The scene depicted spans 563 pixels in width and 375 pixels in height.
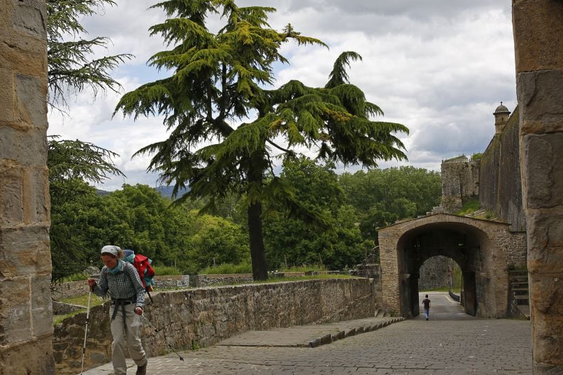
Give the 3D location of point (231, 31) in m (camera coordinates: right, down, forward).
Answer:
(-1.58, -4.86, 20.70)

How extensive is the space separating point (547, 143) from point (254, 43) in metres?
17.0

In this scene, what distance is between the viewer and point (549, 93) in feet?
14.5

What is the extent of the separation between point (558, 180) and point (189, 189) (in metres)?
17.5

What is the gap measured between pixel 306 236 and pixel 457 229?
13568mm

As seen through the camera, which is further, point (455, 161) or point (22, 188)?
point (455, 161)

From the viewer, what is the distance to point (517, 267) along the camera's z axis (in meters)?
28.0

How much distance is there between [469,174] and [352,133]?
38014mm

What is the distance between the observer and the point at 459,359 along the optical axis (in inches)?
375

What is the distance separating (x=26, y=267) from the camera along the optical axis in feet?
18.5

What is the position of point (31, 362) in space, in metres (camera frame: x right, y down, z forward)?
(-2.15, 1.51, 5.62)

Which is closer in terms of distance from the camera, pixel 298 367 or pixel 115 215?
pixel 298 367

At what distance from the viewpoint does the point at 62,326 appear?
7.94 meters

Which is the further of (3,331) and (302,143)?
(302,143)

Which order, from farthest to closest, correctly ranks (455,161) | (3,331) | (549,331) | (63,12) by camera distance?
(455,161) → (63,12) → (3,331) → (549,331)

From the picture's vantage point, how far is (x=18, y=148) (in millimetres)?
5691

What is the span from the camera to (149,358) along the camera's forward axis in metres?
8.90

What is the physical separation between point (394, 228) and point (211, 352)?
793 inches

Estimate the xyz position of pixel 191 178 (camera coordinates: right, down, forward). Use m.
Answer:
(-2.81, -0.30, 20.70)

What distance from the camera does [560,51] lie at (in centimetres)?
443

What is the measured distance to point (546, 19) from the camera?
4484mm

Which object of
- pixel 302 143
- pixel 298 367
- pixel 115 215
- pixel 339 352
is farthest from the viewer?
pixel 115 215

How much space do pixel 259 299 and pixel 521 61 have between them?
10.8 m
